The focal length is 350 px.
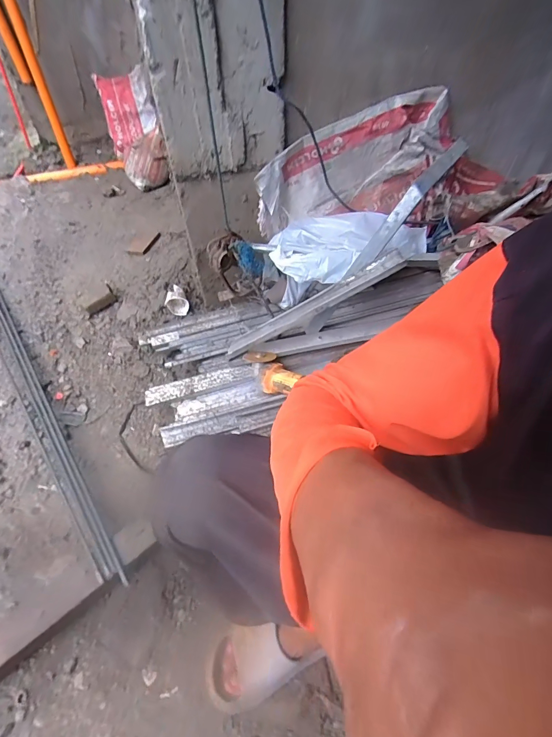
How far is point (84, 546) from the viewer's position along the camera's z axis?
2.389ft

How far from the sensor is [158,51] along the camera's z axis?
693 millimetres

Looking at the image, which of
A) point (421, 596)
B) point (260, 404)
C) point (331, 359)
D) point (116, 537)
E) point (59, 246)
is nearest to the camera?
point (421, 596)

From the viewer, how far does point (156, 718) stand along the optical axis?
0.58 meters

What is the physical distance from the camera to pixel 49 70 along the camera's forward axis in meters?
1.84

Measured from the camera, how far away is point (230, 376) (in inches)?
37.96

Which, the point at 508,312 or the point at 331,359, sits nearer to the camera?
the point at 508,312

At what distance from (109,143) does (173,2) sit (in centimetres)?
182.2

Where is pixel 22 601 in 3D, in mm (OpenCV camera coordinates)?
(-515, 474, 716)

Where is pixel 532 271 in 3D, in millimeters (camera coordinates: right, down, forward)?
(133, -50, 182)

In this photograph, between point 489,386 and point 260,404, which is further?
point 260,404

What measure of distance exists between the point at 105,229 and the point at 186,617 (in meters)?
1.54

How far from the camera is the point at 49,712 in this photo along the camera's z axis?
597mm

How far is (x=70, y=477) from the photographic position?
2.723 feet

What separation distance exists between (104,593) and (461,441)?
774 millimetres

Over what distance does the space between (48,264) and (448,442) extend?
5.448 feet

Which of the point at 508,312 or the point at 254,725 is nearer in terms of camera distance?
the point at 508,312

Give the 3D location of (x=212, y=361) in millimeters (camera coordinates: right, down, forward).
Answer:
(-180, -19, 997)

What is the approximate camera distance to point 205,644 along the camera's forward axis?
2.119 ft

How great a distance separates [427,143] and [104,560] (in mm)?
1307

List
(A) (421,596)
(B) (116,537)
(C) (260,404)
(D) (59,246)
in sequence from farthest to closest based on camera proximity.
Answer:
(D) (59,246)
(C) (260,404)
(B) (116,537)
(A) (421,596)

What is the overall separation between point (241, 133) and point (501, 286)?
87.2 cm

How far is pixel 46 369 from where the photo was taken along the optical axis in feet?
3.63
